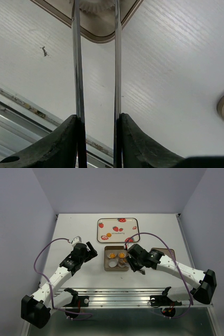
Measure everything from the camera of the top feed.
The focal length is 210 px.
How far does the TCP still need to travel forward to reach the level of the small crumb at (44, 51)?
124 millimeters

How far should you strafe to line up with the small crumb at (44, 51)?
Left by 72 millimeters

